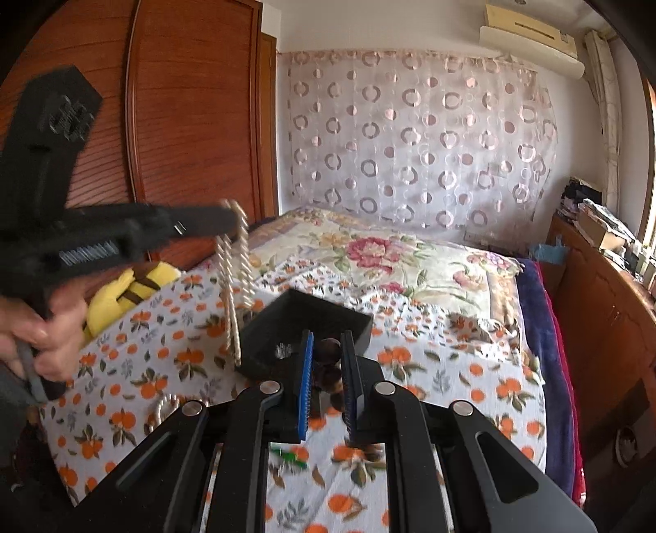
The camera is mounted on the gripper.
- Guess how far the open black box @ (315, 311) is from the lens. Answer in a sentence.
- The open black box @ (315, 311) lies at roughly 34.2 centimeters from the camera.
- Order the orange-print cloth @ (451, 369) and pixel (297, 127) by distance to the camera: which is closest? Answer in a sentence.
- Between the orange-print cloth @ (451, 369) and pixel (297, 127), the one closer to the camera is the orange-print cloth @ (451, 369).
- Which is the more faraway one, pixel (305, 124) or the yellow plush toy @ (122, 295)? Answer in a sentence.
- Of pixel (305, 124) and the yellow plush toy @ (122, 295), the more remote from the camera is pixel (305, 124).
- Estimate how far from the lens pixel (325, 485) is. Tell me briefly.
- Pixel (325, 485) lies at roughly 17.9 centimeters from the camera.
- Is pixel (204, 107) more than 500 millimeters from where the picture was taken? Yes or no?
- yes
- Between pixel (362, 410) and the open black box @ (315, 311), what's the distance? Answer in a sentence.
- Measured point to point, pixel (362, 410) and the open black box @ (315, 311) are 27.0 centimeters apart.
